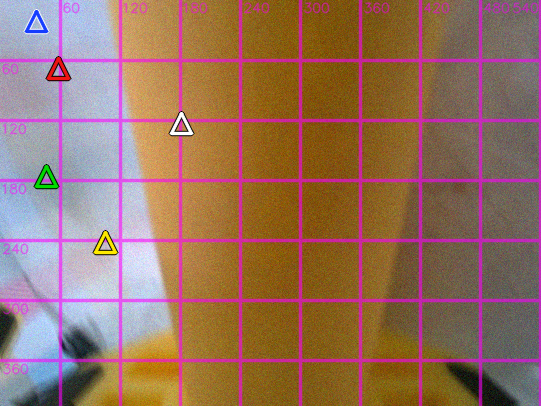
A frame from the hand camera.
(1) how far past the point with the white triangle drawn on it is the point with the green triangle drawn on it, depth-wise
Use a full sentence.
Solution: How much farther the point with the green triangle drawn on it is than the point with the white triangle drawn on it from the camera: 18.2 centimeters.
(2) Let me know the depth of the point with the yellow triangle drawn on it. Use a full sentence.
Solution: The point with the yellow triangle drawn on it appears at a camera distance of 20.0 centimeters.
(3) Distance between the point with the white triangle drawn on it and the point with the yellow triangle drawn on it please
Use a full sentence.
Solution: A string stretched from the point with the white triangle drawn on it to the point with the yellow triangle drawn on it would measure 18.9 centimeters.
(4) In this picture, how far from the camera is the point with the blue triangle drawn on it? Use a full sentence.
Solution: The point with the blue triangle drawn on it is at a depth of 12.9 centimeters.
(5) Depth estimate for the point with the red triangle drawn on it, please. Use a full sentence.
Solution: The camera sees the point with the red triangle drawn on it at a depth of 13.5 centimeters.
